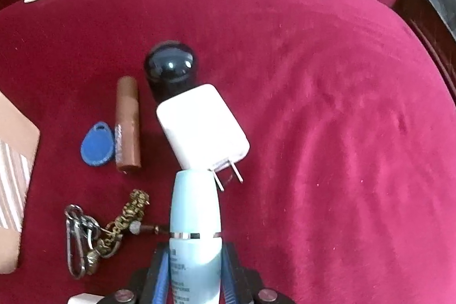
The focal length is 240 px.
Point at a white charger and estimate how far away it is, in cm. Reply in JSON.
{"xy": [202, 129], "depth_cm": 14.4}
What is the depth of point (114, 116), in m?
0.174
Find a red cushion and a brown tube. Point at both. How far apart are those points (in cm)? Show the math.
Red cushion: pixel (358, 150), depth ≈ 17.2 cm
Brown tube: pixel (128, 125), depth ≈ 15.7 cm
Gap in the image plane ≈ 18.4 cm
Depth gap = 17.2 - 15.7 = 1.5 cm
Distance = sqrt(gap in the image plane^2 + depth gap^2) = sqrt(18.4^2 + 1.5^2) = 18.5 cm
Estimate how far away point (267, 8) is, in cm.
21.3
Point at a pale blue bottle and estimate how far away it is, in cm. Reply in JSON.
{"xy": [195, 213], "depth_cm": 11.0}
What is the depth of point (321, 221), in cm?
15.7
